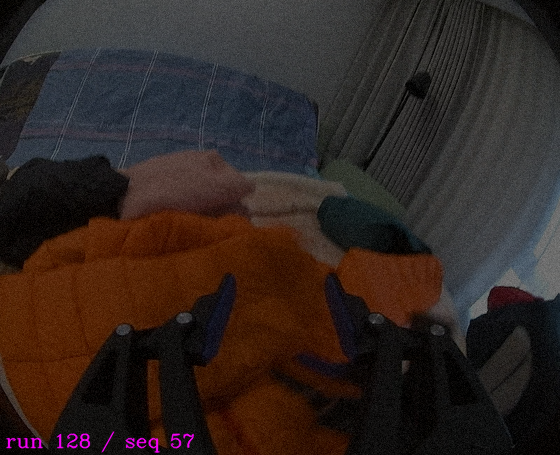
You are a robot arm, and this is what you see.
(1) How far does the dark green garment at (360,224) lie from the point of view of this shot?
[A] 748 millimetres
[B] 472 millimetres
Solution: [B] 472 millimetres
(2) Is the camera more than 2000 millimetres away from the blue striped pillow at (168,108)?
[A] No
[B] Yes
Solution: [A] No
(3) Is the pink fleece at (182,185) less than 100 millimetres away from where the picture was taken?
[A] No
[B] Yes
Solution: [A] No
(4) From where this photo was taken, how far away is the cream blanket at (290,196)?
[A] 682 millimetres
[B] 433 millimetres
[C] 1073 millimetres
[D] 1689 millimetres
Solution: [A] 682 millimetres
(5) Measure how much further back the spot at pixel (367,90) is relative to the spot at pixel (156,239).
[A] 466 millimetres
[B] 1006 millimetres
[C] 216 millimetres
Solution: [B] 1006 millimetres
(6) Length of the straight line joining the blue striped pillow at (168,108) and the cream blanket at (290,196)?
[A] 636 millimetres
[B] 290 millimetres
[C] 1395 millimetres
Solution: [A] 636 millimetres
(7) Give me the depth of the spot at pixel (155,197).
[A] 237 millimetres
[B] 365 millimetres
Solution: [A] 237 millimetres
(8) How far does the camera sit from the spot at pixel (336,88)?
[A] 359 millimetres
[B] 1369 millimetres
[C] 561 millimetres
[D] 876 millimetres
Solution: [B] 1369 millimetres
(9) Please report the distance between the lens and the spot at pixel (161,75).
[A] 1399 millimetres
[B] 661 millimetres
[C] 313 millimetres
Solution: [B] 661 millimetres
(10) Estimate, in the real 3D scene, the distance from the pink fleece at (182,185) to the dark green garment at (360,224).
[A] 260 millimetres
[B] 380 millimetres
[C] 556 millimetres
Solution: [B] 380 millimetres
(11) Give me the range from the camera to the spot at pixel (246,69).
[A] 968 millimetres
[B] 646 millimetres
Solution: [A] 968 millimetres
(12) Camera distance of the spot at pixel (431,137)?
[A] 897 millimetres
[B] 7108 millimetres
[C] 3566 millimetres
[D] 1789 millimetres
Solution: [A] 897 millimetres
